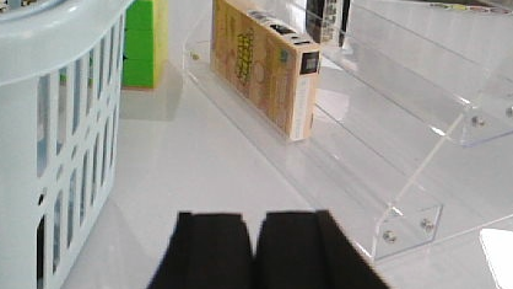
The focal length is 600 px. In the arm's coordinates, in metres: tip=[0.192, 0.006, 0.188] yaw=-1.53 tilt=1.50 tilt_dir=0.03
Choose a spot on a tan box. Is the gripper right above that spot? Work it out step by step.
Tan box: at (266, 59)
Spot straight below the gripper: below the picture
Offset right in the picture ≈ 0.020 m
Offset up in the picture ≈ 0.374 m
Picture right, in the arm's axes = (cos(yaw), sin(yaw)) = (cos(-1.53), sin(-1.53)) = (0.041, -0.999)
Picture up, in the arm's axes = (-sin(yaw), cos(yaw)) = (0.999, 0.041)
Move = offset right · picture right + offset up · picture up = 0.020 · (0.041, -0.999) + 0.374 · (0.999, 0.041) = (0.374, -0.005) m
Target = tip + move = (0.192, 0.006) + (0.374, -0.005) = (0.566, 0.001) m
Distance to move = √(0.374² + (-0.005)²) = 0.374 m
Lined up (within 0.02 m)? 0.374 ≥ 0.02, so no
